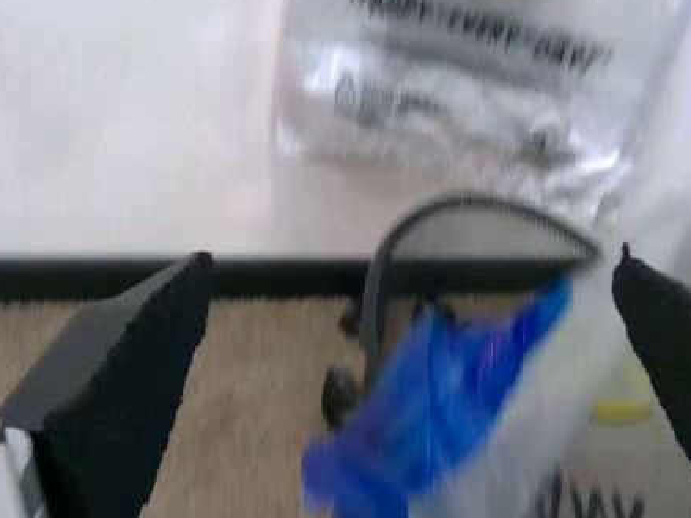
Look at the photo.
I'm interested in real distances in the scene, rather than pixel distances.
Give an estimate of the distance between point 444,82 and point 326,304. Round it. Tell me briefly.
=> That's roughly 0.28 m.
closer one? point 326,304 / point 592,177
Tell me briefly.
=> Point 592,177 sits closer.
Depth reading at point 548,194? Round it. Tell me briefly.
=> Approximately 0.49 m.
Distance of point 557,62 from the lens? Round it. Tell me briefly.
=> Maybe 0.45 m.
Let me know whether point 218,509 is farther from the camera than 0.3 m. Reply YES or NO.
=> YES.
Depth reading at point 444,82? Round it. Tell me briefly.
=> It's about 0.46 m away.
